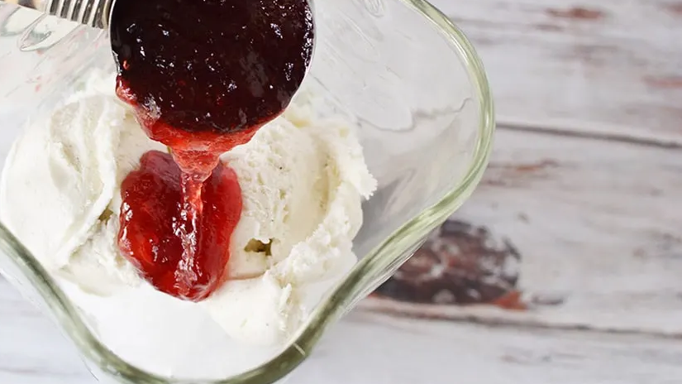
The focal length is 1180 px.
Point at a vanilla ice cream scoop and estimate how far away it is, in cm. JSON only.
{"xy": [265, 239], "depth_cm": 35.2}
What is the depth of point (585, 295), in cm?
40.9
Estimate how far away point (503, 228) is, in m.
0.415
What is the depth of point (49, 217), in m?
0.342
